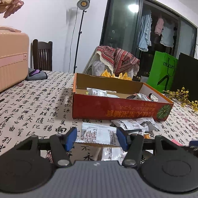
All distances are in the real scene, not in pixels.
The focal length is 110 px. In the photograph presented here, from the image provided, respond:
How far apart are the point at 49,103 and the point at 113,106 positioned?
7.64 inches

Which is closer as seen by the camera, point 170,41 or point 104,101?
point 104,101

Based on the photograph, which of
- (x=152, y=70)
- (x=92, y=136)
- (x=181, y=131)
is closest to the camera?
(x=92, y=136)

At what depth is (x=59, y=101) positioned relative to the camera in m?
0.357

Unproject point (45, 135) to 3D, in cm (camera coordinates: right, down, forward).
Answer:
(-11.0, 7.6, 20.8)

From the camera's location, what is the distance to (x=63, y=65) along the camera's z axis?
1.820 meters

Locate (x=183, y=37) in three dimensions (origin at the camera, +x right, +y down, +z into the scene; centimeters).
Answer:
(201.4, -147.7, 183.3)

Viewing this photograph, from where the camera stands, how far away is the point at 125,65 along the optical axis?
3.996ft

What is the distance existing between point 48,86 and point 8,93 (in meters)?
0.181

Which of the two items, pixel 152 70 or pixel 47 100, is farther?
pixel 152 70

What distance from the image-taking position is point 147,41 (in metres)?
2.298

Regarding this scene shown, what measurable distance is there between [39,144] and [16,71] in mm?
455

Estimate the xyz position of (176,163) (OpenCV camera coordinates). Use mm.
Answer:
(47, 38, 48)

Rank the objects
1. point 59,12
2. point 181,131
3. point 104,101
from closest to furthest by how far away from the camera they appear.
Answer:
point 104,101
point 181,131
point 59,12

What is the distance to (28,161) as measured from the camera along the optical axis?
0.165ft

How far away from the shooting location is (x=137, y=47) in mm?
2423

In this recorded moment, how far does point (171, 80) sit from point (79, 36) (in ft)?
4.802

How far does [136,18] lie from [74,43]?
1.297 metres

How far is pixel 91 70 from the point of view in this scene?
4.097 feet

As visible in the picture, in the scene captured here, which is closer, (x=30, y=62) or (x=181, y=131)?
(x=181, y=131)

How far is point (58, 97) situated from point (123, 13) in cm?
216.9

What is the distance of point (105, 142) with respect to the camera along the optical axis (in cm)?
13.6

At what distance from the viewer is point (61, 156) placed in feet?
0.210
